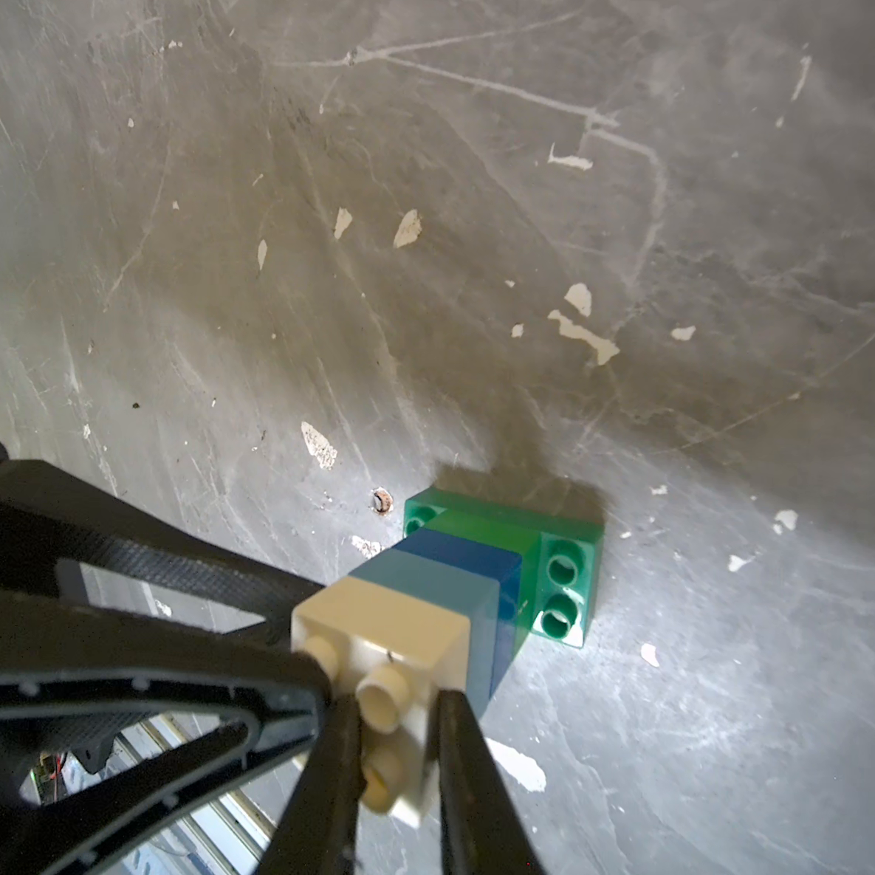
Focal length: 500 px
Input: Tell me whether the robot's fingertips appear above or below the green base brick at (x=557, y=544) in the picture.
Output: Below.
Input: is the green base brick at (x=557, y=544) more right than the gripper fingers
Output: yes
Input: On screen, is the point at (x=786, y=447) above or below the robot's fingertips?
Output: Above.
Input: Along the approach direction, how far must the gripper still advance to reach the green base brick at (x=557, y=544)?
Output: Roughly 0.050 meters.
